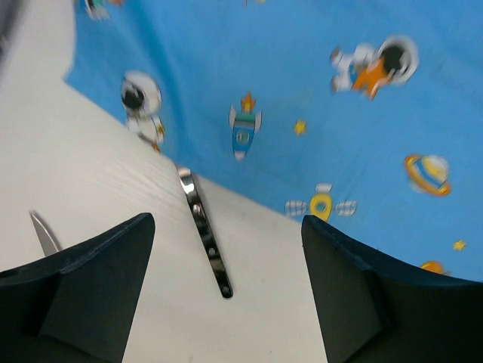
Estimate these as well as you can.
Operator: Check: the blue cloth located at (391, 160) lies to the left of the end effector? (yes/no)
Robot: No
Operator: How far should the end effector advance along its axis to be level with the blue cloth located at (391, 160)? Answer in a sentence.
Robot: The approach depth from the fingertips to the blue cloth located at (391, 160) is about 11 cm.
